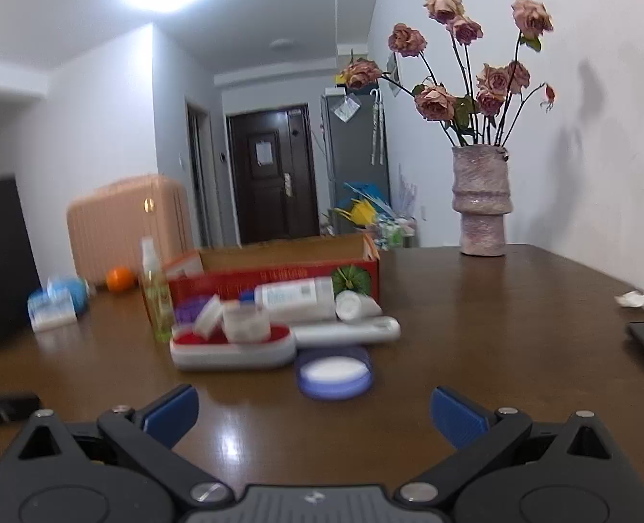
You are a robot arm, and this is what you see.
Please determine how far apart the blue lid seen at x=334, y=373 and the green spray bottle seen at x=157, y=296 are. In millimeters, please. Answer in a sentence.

Between the blue lid seen at x=334, y=373 and the green spray bottle seen at x=157, y=296, the distance is 250 millimeters.

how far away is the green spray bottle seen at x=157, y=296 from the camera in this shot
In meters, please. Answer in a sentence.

In camera coordinates, the green spray bottle seen at x=157, y=296 has a depth of 0.404 meters.

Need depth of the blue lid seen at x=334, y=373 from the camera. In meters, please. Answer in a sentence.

Seen from the camera, the blue lid seen at x=334, y=373 lies at a depth of 0.284 meters.

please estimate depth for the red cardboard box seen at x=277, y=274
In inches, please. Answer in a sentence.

The red cardboard box seen at x=277, y=274 sits 17.0 inches from the camera.

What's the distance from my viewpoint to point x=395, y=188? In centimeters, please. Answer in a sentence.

The z-distance from the camera to point x=395, y=188 is 293.3 centimeters.

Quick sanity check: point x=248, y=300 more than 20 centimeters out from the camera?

yes

